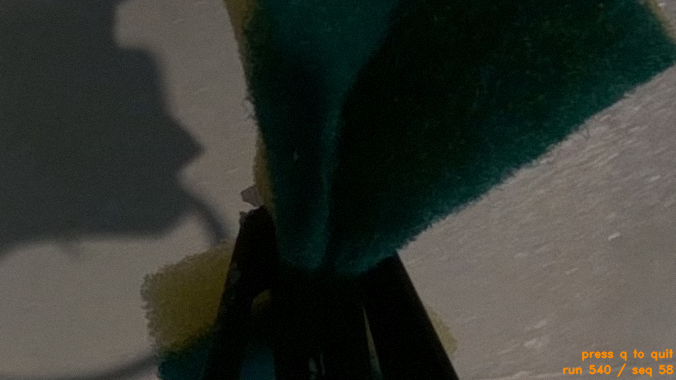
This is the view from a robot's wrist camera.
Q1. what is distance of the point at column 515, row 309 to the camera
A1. 38.5 cm

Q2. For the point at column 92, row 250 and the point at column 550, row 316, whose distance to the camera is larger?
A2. the point at column 550, row 316

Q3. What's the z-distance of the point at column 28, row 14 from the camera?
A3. 29.8 cm

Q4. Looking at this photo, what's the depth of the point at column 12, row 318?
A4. 31.5 cm

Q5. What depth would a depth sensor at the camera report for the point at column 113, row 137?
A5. 32.2 cm

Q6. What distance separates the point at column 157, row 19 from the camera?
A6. 32.0 cm

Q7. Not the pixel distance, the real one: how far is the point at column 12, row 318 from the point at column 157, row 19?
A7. 13.7 cm

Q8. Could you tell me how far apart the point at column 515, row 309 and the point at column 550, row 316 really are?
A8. 2.0 cm

